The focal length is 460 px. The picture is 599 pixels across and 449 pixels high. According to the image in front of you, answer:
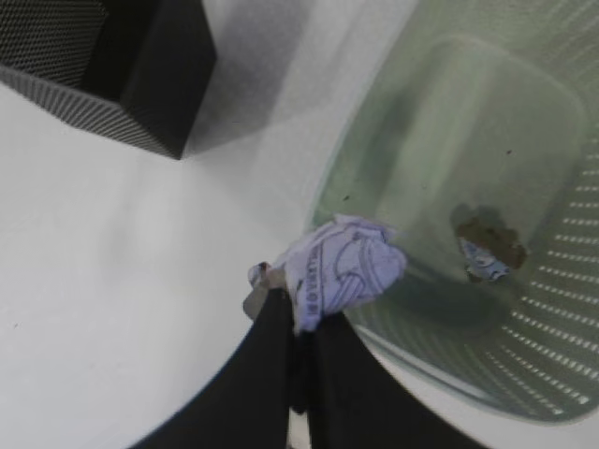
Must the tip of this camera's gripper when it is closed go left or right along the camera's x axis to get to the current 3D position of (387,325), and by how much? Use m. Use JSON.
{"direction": "right", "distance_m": 0.047}

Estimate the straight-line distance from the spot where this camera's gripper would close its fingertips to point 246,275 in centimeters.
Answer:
16.1

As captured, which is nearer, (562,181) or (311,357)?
(311,357)

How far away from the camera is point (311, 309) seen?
0.098 m

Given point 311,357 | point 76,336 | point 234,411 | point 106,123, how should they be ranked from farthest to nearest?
1. point 76,336
2. point 106,123
3. point 311,357
4. point 234,411

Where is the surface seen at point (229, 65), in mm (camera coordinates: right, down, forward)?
(-45, -89, 289)

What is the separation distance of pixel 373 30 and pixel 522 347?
206mm

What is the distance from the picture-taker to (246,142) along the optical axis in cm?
28.5

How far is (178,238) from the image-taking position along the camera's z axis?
0.914 feet

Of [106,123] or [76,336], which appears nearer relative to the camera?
[106,123]

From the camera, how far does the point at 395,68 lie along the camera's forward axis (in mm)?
286

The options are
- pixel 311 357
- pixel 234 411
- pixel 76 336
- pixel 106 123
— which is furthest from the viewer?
pixel 76 336

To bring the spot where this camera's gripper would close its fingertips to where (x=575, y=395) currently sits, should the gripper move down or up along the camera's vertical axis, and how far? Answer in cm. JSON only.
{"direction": "down", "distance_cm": 5.5}

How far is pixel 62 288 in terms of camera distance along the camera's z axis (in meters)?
0.273

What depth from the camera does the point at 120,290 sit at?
274mm

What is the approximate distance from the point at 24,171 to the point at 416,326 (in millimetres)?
251

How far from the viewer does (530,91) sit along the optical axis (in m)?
0.290

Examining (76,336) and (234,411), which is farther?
(76,336)

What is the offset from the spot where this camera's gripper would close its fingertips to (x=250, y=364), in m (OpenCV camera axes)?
(-0.008, 0.003, -0.039)

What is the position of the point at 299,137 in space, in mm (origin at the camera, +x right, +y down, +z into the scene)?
(-1, -44, 286)

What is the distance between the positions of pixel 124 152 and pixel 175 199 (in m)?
0.042

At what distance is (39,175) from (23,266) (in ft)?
0.179

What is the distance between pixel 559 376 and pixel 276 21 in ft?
0.820

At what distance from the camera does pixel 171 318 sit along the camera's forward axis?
0.899 ft

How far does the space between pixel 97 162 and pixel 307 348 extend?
0.228m

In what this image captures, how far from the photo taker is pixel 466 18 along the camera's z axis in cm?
28.0

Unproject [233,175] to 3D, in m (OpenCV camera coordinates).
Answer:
(-0.042, -0.019, 0.283)
